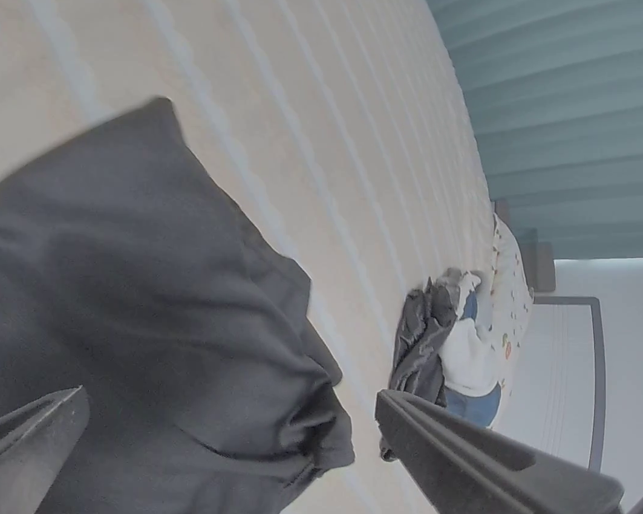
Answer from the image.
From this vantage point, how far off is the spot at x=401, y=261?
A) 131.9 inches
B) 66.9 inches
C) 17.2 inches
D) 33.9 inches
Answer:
C
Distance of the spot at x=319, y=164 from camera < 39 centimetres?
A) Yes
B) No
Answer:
A
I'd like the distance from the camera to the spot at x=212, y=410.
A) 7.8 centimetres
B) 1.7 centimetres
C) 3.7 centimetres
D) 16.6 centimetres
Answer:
D
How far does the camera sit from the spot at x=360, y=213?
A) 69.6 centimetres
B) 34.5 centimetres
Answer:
B
